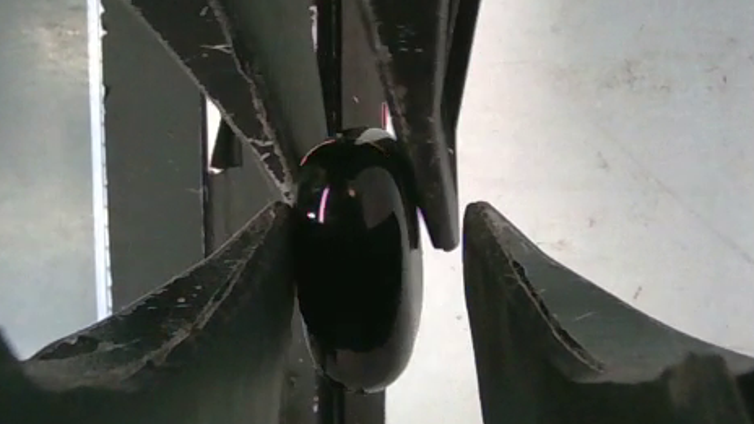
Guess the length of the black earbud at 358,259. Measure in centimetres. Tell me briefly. It's about 5.5 cm long.
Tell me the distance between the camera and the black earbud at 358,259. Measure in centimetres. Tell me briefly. It's roughly 13.4 cm from the lens.
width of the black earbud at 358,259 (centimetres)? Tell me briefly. About 2.5 cm.
